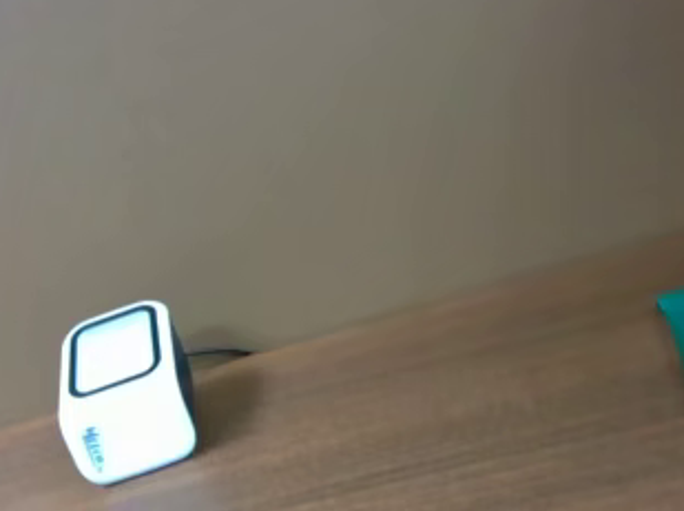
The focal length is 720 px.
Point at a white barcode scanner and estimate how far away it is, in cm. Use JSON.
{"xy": [125, 372], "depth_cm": 52.4}
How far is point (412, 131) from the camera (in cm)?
57.7
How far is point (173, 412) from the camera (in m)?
0.507
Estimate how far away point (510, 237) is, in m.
0.617
